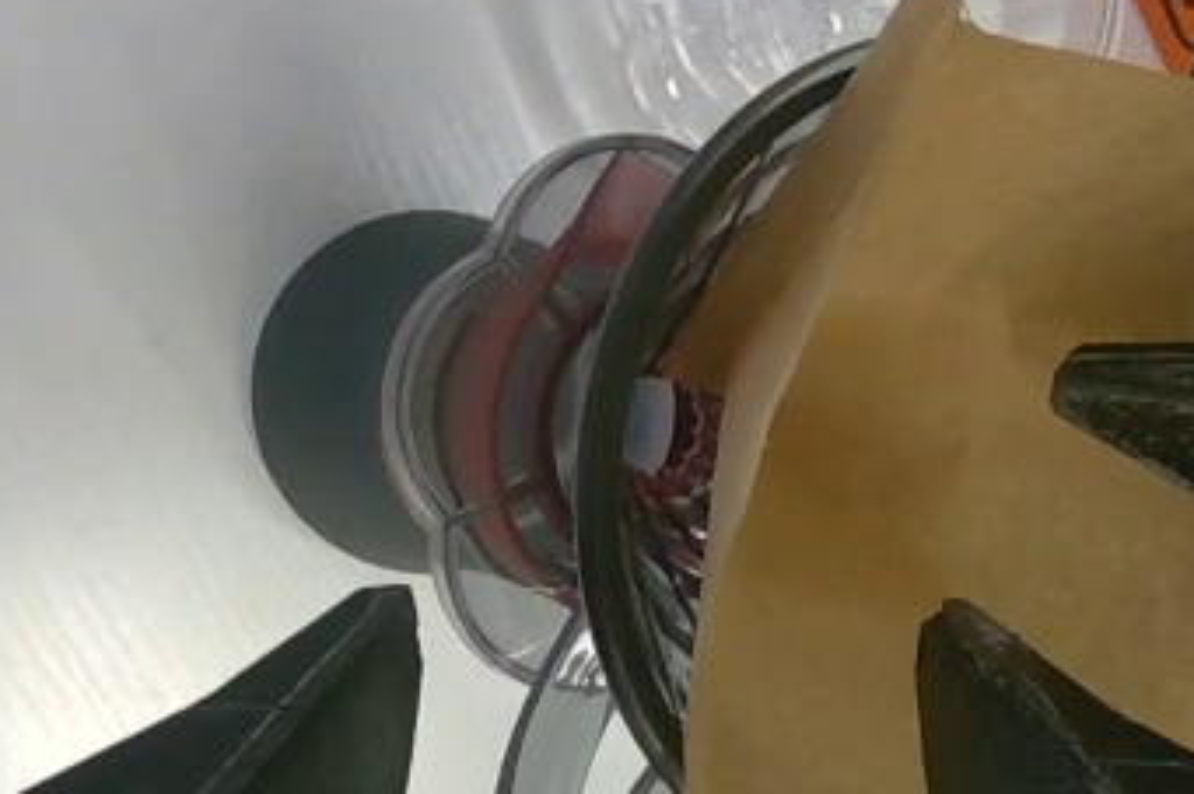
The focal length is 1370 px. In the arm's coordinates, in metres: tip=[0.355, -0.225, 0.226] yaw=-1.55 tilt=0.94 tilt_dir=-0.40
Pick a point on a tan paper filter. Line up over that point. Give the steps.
Tan paper filter: at (1003, 204)
Spot straight below the gripper: (642, 630)
Offset right in the image ≈ 0.029 m
Offset up in the image ≈ 0.045 m
Image right, in the arm's axes = (cos(yaw), sin(yaw)) = (cos(-1.55), sin(-1.55)) = (0.021, -1.000)
Image up, in the arm's axes = (-sin(yaw), cos(yaw)) = (1.000, 0.021)
Move = offset right × image right + offset up × image up = 0.029 × (0.021, -1.000) + 0.045 × (1.000, 0.021) = (0.046, -0.028) m
Goal = tip + move = (0.355, -0.225) + (0.046, -0.028) = (0.401, -0.253) m
Distance to move = √(0.046² + (-0.028)²) = 0.054 m
Lined up before moving (within 0.02 m)? 0.054 ≥ 0.02, so no
